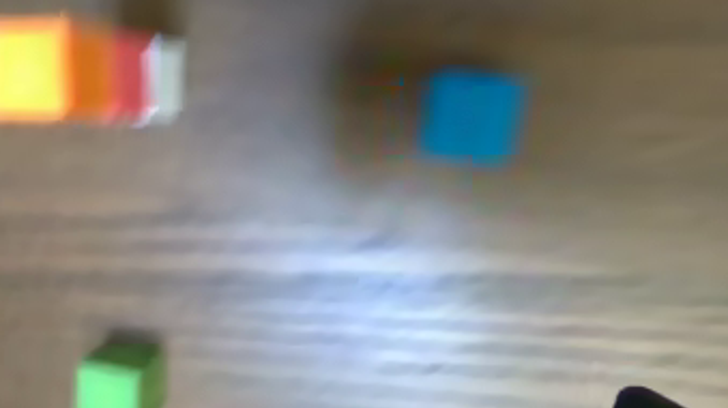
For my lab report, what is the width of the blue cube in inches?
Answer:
1.1
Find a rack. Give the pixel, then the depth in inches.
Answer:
no rack in this image
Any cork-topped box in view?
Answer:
no
